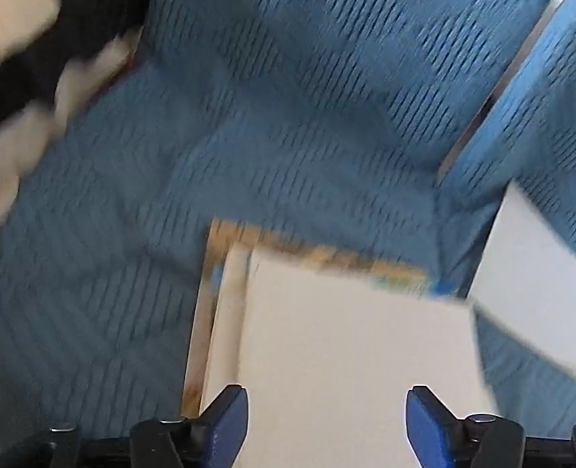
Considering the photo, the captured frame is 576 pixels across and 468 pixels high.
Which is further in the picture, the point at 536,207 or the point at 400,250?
the point at 536,207

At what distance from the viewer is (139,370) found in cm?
29.5

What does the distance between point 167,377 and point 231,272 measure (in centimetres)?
7.9

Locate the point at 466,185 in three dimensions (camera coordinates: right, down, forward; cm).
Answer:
(18.9, -5.4, 50.7)

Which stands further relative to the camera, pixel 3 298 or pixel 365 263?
pixel 365 263

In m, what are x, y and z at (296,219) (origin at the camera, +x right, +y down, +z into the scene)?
(0.007, -0.012, 0.426)

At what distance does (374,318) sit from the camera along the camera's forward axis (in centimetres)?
32.8

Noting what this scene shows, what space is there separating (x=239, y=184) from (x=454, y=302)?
0.668 feet

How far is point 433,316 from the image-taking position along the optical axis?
1.137 feet

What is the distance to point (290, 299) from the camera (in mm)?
314

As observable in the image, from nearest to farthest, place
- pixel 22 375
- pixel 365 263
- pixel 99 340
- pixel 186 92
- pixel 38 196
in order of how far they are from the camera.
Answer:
pixel 22 375 < pixel 99 340 < pixel 38 196 < pixel 365 263 < pixel 186 92

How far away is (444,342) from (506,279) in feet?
0.576

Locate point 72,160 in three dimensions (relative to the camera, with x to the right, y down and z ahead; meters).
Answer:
(-0.179, -0.063, 0.384)

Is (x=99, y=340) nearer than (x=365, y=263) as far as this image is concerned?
Yes

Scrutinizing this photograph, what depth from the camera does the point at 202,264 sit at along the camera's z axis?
1.174ft

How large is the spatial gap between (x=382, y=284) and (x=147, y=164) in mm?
216

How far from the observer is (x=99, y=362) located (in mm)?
288

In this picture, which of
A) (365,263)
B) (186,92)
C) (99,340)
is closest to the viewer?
(99,340)

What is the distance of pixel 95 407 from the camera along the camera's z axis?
0.881 feet

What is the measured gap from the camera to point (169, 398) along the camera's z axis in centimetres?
29.0

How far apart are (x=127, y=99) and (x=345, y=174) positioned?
22.6 centimetres

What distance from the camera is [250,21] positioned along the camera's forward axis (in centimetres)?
46.8

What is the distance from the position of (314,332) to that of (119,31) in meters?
0.346
